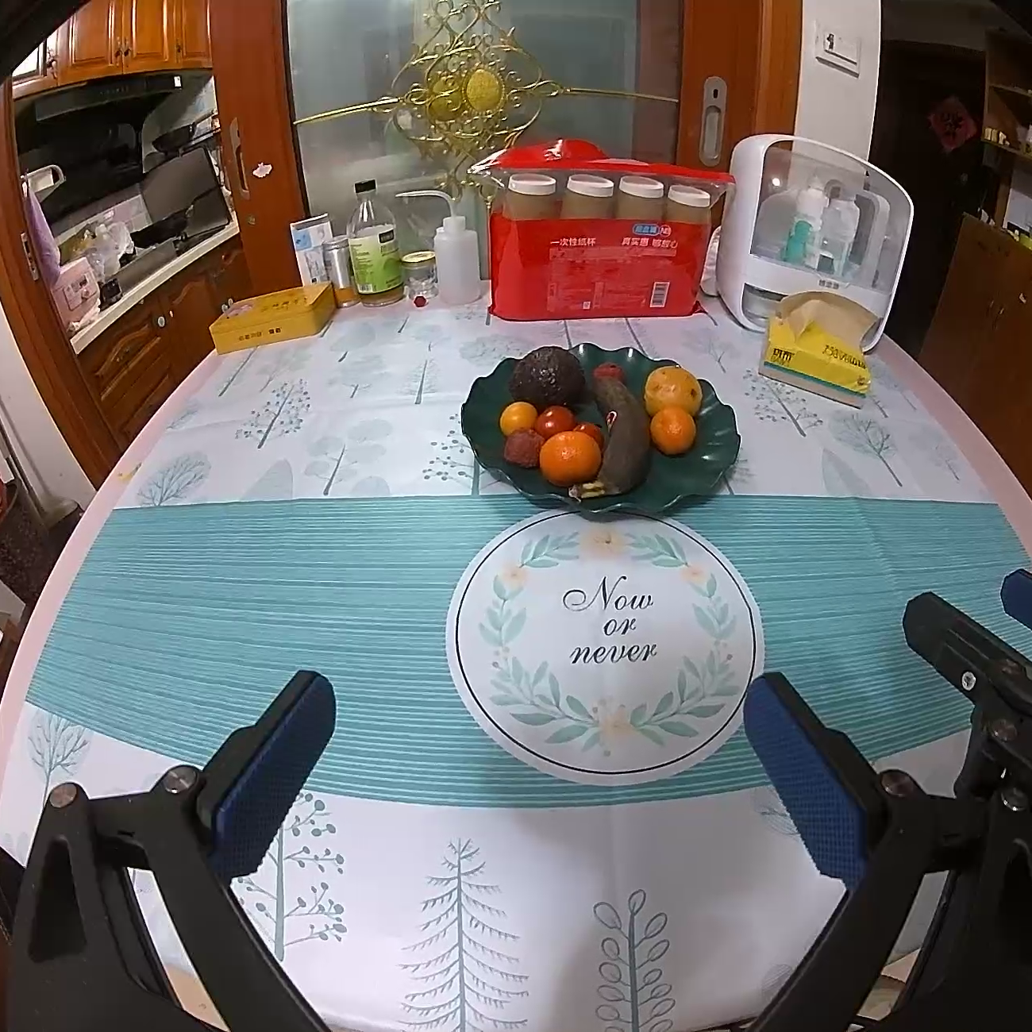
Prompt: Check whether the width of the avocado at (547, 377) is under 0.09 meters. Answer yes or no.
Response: Yes.

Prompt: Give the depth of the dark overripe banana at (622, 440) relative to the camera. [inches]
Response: 14.4 inches.

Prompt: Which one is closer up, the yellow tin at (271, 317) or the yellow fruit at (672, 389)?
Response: Looks like the yellow fruit.

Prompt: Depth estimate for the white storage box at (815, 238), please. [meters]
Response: 0.510 meters.

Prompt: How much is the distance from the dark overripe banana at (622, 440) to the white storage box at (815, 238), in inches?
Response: Roughly 19.8 inches in a straight line.

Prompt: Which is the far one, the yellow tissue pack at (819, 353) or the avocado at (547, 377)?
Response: The yellow tissue pack, I'd say.

